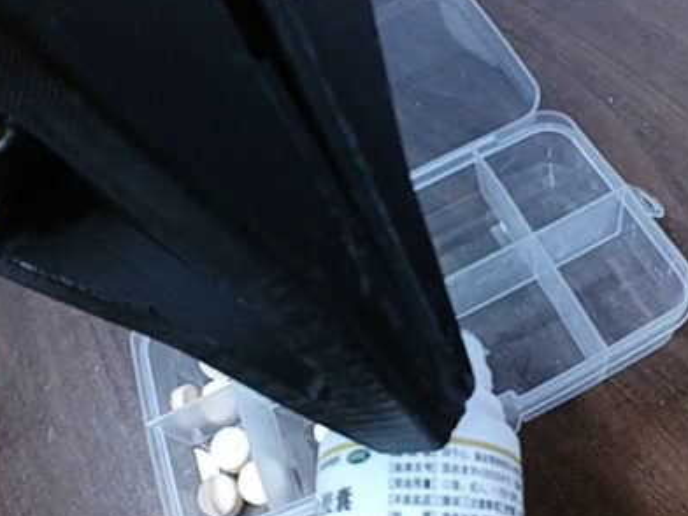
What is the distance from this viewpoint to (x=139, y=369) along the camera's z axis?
16.6 centimetres

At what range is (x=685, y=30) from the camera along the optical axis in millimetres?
164

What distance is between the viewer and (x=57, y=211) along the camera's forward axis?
0.06 m

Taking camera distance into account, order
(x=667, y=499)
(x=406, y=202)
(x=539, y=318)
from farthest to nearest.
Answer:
(x=539, y=318), (x=667, y=499), (x=406, y=202)

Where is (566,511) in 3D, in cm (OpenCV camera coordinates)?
(4.6, 5.4, 11.2)

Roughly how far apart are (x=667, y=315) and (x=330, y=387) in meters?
0.09

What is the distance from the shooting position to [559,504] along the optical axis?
113mm

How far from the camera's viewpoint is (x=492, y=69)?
0.595 feet

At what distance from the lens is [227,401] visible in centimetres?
14.5

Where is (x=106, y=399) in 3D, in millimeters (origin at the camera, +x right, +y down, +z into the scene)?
(-72, 42, 166)

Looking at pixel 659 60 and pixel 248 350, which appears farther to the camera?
pixel 659 60

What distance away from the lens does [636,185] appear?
0.14 metres

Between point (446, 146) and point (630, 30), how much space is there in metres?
0.08

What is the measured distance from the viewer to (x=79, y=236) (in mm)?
58

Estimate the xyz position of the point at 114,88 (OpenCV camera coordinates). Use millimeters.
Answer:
(-16, -11, 37)

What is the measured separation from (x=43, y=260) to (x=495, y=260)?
106 millimetres

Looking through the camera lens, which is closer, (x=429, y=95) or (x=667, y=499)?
(x=667, y=499)

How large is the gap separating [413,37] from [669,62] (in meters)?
0.09

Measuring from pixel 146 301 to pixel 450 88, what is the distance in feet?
0.47

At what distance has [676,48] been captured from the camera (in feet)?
0.53

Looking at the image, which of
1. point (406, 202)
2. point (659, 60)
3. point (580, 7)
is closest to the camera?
point (406, 202)

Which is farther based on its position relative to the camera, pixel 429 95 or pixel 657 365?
pixel 429 95

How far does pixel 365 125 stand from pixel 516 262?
0.09 m
